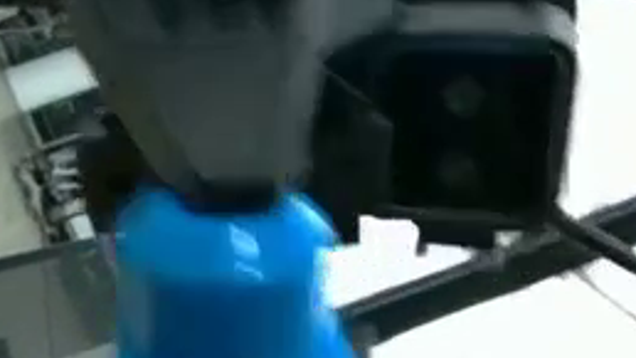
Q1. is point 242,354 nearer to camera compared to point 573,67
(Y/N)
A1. Y

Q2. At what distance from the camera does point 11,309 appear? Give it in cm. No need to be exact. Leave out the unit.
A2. 208

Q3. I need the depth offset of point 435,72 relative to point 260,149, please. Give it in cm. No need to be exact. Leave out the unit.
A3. 10

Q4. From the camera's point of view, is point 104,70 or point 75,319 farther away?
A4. point 75,319

